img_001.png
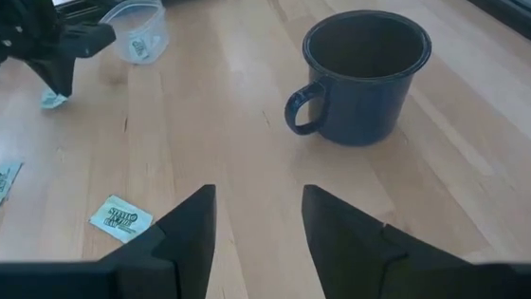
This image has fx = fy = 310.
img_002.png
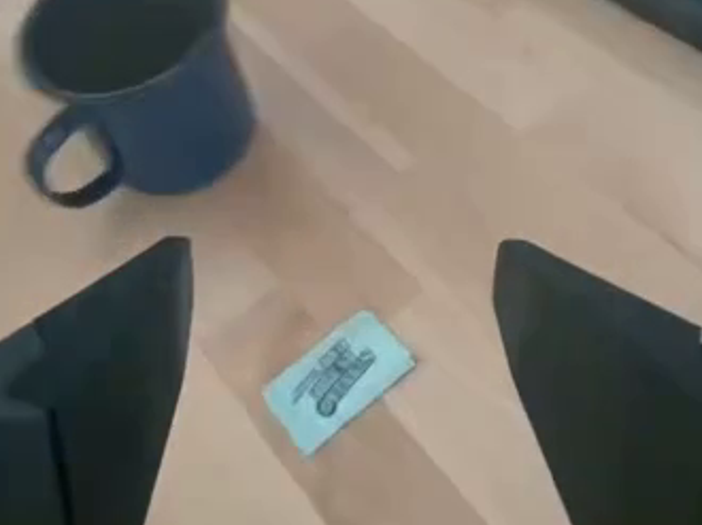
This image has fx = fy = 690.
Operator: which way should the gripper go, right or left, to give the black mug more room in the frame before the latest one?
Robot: Left
